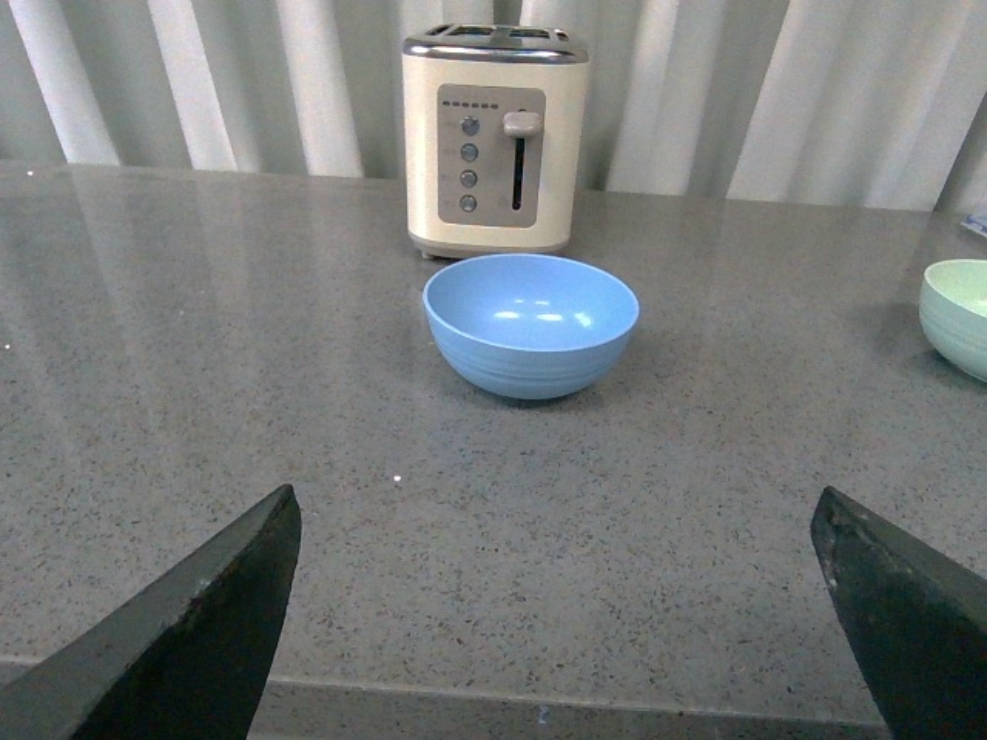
### With 30 inches more along my pointing direction, would I still be short of the blue bowl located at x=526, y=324? (Y/N)
N

### Is the robot's tool lined up with the blue bowl, allowing 2 inches of error? (Y/N)
N

